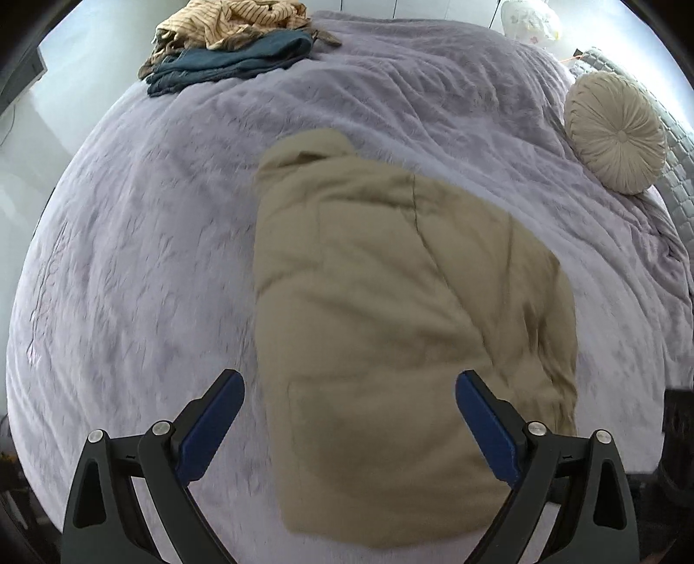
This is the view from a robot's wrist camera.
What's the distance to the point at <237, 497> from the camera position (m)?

0.195 m

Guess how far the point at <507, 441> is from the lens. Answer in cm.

6.6 cm

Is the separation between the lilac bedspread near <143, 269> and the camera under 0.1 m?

no

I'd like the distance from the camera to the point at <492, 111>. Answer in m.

0.450 m

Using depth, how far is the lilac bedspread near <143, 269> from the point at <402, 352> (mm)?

305 mm

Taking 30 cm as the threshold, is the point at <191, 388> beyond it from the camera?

no

